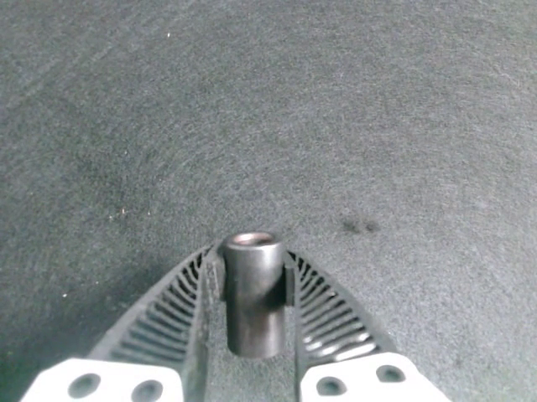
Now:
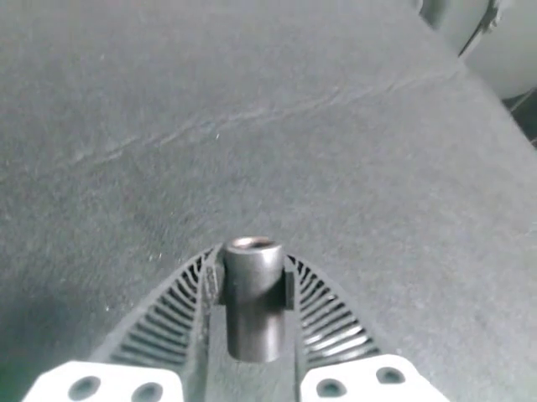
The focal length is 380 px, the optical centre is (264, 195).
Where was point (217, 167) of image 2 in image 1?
[177, 78]
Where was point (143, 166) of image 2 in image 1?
[73, 97]
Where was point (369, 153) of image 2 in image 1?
[381, 15]
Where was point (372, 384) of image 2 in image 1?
on the gripper
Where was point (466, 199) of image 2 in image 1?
[518, 51]
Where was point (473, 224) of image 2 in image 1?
[533, 82]
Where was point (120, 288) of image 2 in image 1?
[77, 264]
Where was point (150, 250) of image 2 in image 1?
[108, 208]
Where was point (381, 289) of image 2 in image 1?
[425, 192]
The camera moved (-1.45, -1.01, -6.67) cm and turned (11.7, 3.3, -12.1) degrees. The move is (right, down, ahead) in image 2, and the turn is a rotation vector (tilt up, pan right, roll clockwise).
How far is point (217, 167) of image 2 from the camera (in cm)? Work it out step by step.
Match in image 1: (177, 78)
Lens distortion: small
With the camera's turn undone = (177, 78) rotated by (-11.7, -3.3, 12.1) degrees = (176, 140)
Shift in x = 176 - 217 = -41 px
Pixels from centre = 176 - 264 = -88 px
Depth = (focal length * move right - pixels from centre * move ahead) / shift = (380 * (-1.45) - (-88) * (-6.67)) / (-41) = (-551 - 586.96) / (-41) = -1137.96 / (-41) = 27.8 cm
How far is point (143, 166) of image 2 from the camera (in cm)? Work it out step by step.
Match in image 1: (73, 97)
Lens distortion: small
With the camera's turn undone = (73, 97) rotated by (-11.7, -3.3, 12.1) degrees = (70, 135)
Shift in x = 70 - 143 = -73 px
Pixels from centre = 70 - 264 = -194 px
Depth = (focal length * move right - pixels from centre * move ahead) / shift = (380 * (-1.45) - (-194) * (-6.67)) / (-73) = (-551 - 1293.98) / (-73) = -1844.98 / (-73) = 25.3 cm
